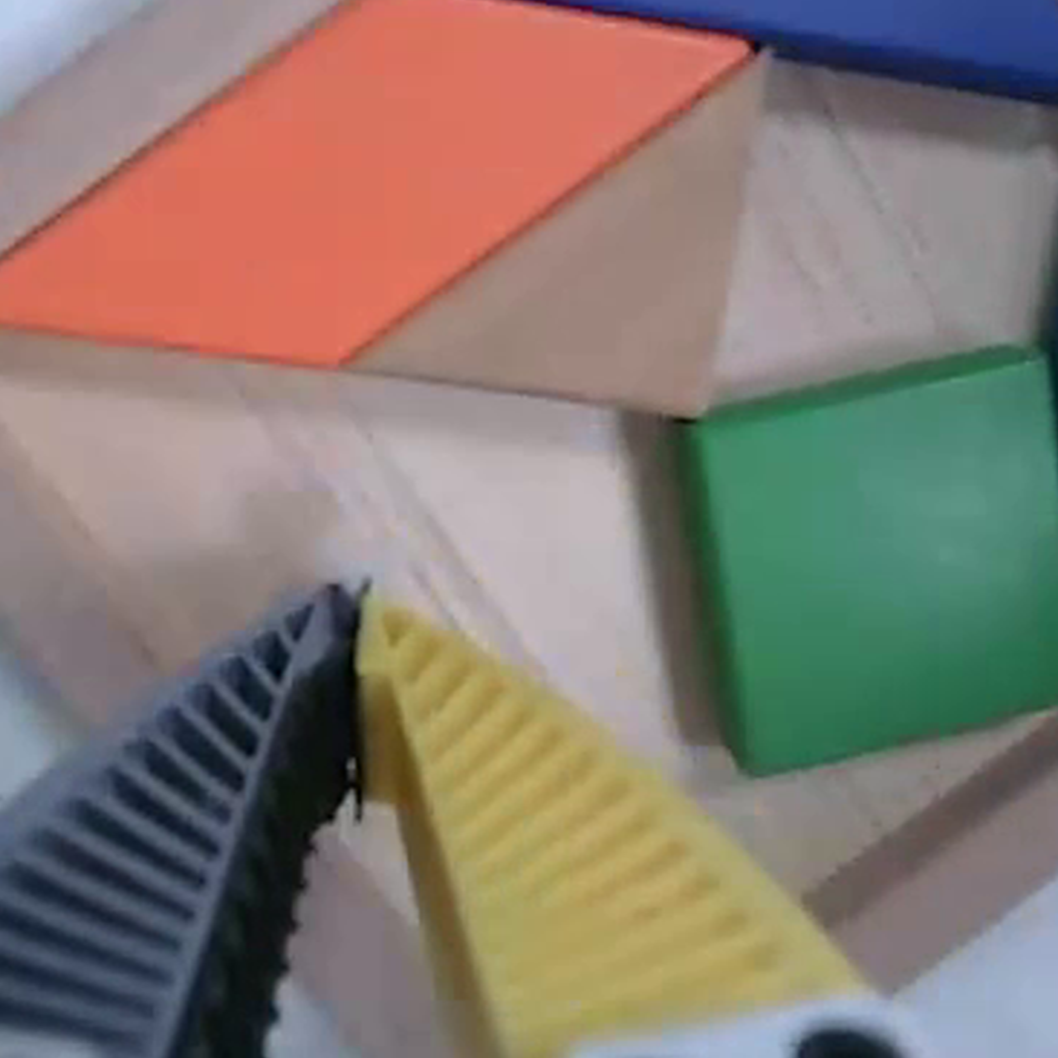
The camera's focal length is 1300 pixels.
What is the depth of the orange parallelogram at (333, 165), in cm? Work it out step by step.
Actual size ~ 2.8 cm
Endpoints: (261, 66), (430, 297)
Size in pixels = sqrt((430 - 261)**2 + (297 - 66)**2) = 286 px
Distance = focal length * actual size / size in pixels = 1300 * 2.8 / 286 = 12.7 cm
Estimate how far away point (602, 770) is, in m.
0.101
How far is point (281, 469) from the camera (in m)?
0.136
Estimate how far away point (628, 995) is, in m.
0.081
